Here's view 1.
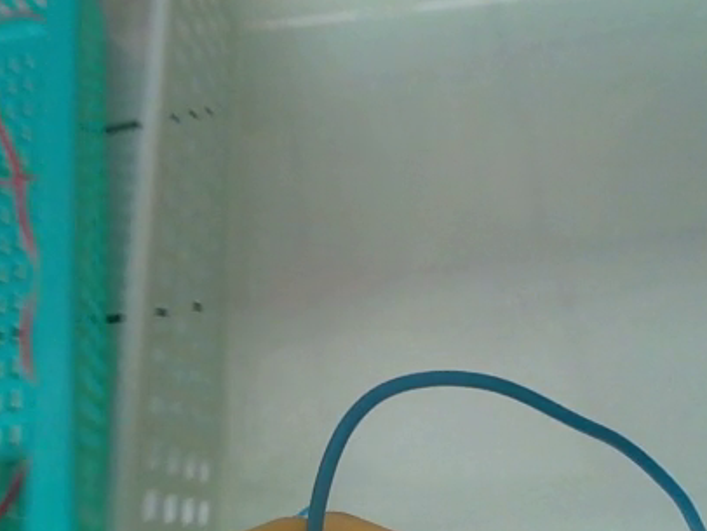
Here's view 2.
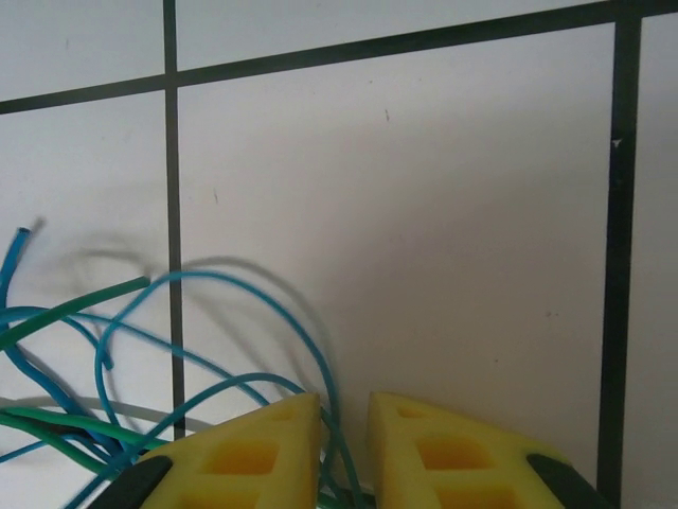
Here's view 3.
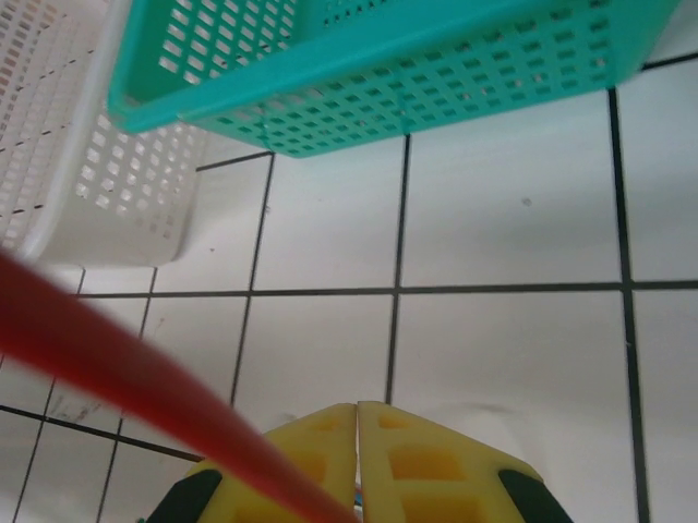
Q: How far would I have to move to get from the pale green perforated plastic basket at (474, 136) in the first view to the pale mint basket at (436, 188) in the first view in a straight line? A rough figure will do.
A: 31 millimetres.
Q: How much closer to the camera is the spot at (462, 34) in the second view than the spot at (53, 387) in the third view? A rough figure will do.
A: 266 millimetres.
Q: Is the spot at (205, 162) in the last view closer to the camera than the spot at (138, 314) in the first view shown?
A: No.
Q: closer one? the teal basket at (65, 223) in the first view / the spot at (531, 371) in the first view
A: The teal basket at (65, 223) in the first view.
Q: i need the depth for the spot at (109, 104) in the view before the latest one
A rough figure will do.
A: 114 millimetres.
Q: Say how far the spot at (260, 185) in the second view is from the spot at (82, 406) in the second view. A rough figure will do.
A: 90 millimetres.
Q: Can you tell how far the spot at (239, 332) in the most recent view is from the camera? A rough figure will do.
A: 264 millimetres.
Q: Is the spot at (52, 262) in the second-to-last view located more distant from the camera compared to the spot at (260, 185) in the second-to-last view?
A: Yes.
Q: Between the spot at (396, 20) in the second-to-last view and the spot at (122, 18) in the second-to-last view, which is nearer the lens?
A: The spot at (396, 20) in the second-to-last view.
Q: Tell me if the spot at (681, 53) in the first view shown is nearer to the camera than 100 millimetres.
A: No.
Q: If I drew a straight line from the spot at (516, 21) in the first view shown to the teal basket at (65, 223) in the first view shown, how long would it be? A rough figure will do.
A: 233 millimetres.
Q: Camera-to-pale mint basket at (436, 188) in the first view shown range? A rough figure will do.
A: 302 millimetres.
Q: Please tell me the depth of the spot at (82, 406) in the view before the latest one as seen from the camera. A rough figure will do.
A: 126 millimetres.
